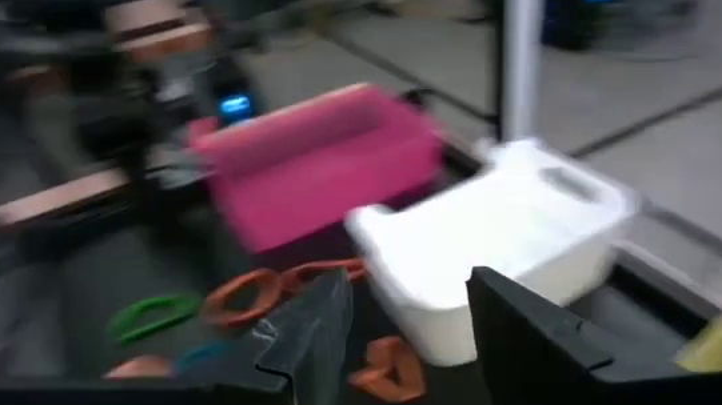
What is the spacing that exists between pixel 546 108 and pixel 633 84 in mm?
552

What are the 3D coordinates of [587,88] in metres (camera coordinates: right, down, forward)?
(1.314, -0.661, 2.469)

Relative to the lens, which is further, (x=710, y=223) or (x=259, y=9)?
(x=259, y=9)

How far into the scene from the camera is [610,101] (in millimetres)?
2310

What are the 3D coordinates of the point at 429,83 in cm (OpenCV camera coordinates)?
(45.5, -79.5, 289.8)

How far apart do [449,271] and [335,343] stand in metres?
0.329

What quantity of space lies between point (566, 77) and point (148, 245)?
2720 millimetres

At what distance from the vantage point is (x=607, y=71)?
8.577 ft

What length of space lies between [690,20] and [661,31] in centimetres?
31.3

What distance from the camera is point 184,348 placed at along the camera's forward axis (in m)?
0.388

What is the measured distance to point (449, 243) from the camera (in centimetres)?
41.6

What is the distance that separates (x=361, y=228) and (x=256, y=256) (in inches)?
6.58

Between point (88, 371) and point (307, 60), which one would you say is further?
point (307, 60)

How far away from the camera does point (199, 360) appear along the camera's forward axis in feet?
1.222

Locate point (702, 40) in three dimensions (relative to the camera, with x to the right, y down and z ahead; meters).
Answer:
(2.217, -1.052, 2.733)

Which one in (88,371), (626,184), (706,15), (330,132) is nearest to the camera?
(88,371)

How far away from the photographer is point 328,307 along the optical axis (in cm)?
8.1

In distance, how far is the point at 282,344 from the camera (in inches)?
2.61

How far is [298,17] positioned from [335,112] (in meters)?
4.263

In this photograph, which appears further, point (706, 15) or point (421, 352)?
point (706, 15)

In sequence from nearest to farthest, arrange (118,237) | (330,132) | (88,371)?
(88,371) → (118,237) → (330,132)

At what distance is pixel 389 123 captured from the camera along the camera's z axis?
0.615m

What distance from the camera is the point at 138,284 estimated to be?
1.537ft
